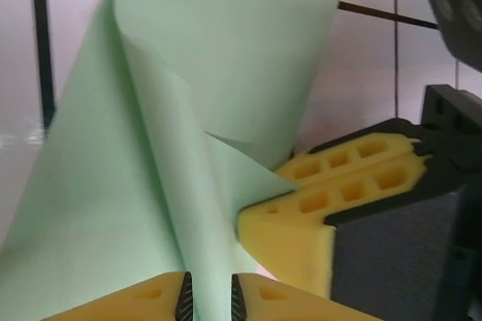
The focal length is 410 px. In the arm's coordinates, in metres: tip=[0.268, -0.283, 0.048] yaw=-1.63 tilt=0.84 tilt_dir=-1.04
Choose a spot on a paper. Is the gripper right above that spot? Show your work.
Paper: at (184, 99)
Going straight down, the gripper lands at: (124, 254)
Gap right in the image ≈ 0.019 m
Gap up in the image ≈ 0.046 m
Image right, in the arm's axes = (cos(yaw), sin(yaw)) = (cos(-1.63), sin(-1.63)) = (-0.059, -0.998)
Image up, in the arm's axes = (-sin(yaw), cos(yaw)) = (0.998, -0.059)
Move = gap right × image right + gap up × image up = 0.019 × (-0.059, -0.998) + 0.046 × (0.998, -0.059) = (0.045, -0.022) m
Goal = tip + move = (0.268, -0.283) + (0.045, -0.022) = (0.313, -0.305) m
Distance to move = √(0.045² + (-0.022)²) = 0.050 m
Lined up (within 0.02 m)? 0.050 ≥ 0.02, so no
